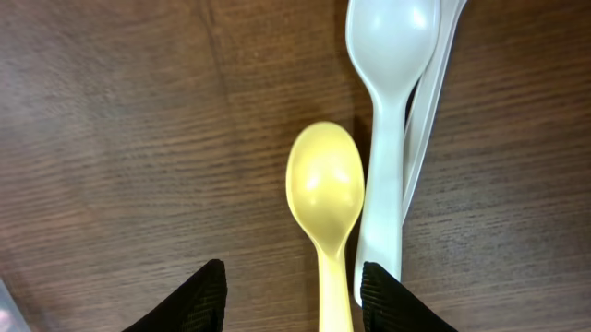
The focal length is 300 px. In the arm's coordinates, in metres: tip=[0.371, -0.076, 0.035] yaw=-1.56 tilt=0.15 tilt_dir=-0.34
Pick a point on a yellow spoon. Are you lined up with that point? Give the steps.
Yellow spoon: pixel (325, 169)
Where the gripper would land: (287, 212)
Error right in the image ≈ 0.013 m
Error up in the image ≈ 0.026 m
Image right, in the arm's axes = (cos(yaw), sin(yaw)) = (cos(-1.56), sin(-1.56)) = (0.011, -1.000)
Image up, in the arm's axes = (-sin(yaw), cos(yaw)) = (1.000, 0.011)
Move = error right × image right + error up × image up = 0.013 × (0.011, -1.000) + 0.026 × (1.000, 0.011) = (0.026, -0.013) m
Goal = tip + move = (0.371, -0.076) + (0.026, -0.013) = (0.397, -0.089) m
Distance to move = √(0.026² + (-0.013)²) = 0.029 m
Lined up (within 0.02 m)? 0.029 ≥ 0.02, so no
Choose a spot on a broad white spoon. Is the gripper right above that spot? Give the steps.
Broad white spoon: pixel (392, 26)
Where the gripper would land: (287, 212)
Error right in the image ≈ 0.037 m
Error up in the image ≈ 0.078 m
Image right, in the arm's axes = (cos(yaw), sin(yaw)) = (cos(-1.56), sin(-1.56)) = (0.011, -1.000)
Image up, in the arm's axes = (-sin(yaw), cos(yaw)) = (1.000, 0.011)
Move = error right × image right + error up × image up = 0.037 × (0.011, -1.000) + 0.078 × (1.000, 0.011) = (0.078, -0.036) m
Goal = tip + move = (0.371, -0.076) + (0.078, -0.036) = (0.449, -0.112) m
Distance to move = √(0.078² + (-0.036)²) = 0.086 m
Lined up (within 0.02 m)? 0.086 ≥ 0.02, so no
